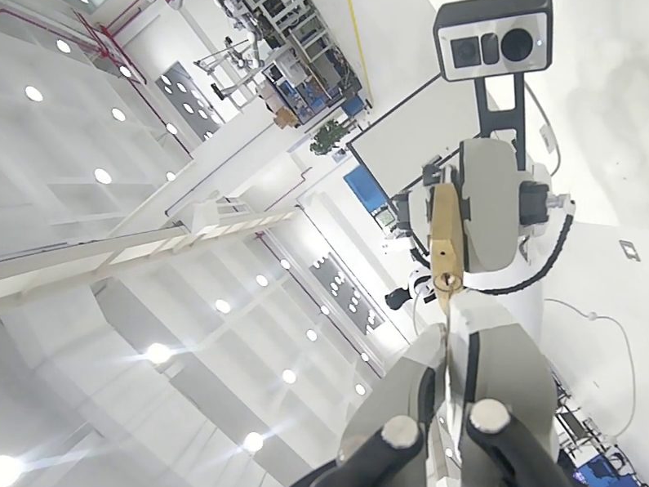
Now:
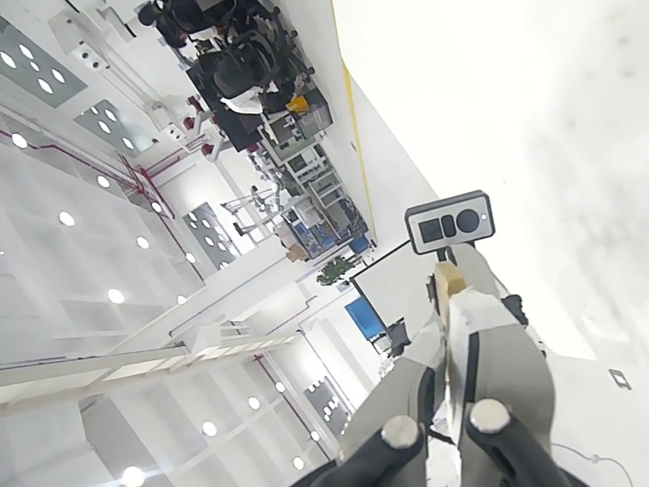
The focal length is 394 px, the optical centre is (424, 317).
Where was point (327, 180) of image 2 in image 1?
[310, 25]
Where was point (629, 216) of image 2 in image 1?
out of view
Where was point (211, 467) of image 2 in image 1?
[231, 341]
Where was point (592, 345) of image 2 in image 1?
[615, 207]
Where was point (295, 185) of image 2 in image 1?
[275, 34]
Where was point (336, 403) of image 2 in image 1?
[342, 278]
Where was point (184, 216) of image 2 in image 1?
[157, 80]
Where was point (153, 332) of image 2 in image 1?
[148, 213]
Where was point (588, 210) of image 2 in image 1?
[639, 35]
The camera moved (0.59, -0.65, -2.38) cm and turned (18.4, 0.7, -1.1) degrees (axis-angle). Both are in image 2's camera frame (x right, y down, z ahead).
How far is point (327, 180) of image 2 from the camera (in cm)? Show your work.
Same point in image 1: (310, 25)
Lens distortion: too large to triangulate
Depth ≈ 534.5 cm
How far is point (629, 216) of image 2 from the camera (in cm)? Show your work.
Same point in image 1: out of view, so can't triangulate
Depth ≈ 28.7 cm
